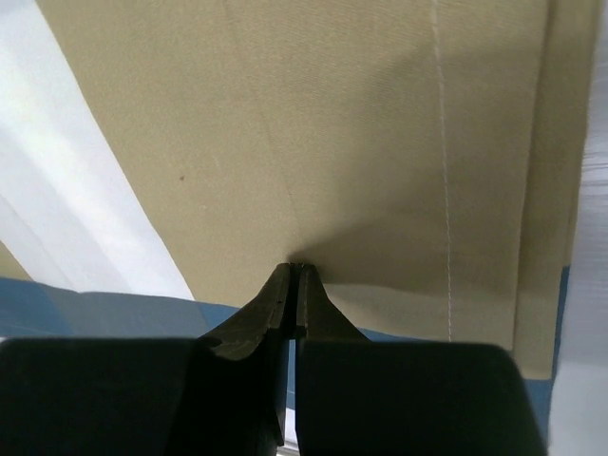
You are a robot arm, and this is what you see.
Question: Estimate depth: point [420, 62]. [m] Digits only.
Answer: 0.088

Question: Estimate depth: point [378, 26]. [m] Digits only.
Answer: 0.087

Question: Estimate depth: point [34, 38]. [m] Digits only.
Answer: 0.122

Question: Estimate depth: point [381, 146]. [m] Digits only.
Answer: 0.104

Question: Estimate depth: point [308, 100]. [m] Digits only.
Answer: 0.103

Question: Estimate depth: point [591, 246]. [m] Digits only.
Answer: 0.100

